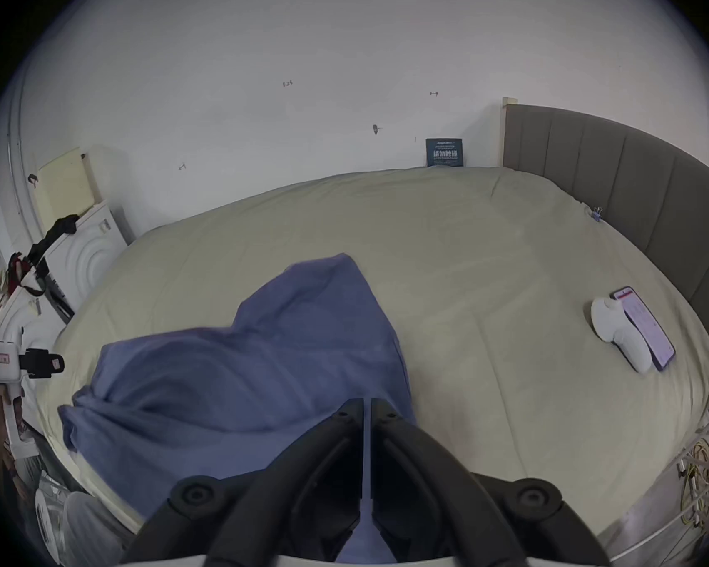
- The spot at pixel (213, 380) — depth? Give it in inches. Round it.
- approximately 9 inches
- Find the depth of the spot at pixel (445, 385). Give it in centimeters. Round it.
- approximately 22 centimeters
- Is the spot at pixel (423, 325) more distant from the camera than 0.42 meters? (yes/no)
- no
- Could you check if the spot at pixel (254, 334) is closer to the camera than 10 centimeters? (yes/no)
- no
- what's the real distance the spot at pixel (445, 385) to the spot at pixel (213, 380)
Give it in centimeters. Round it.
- approximately 27 centimeters
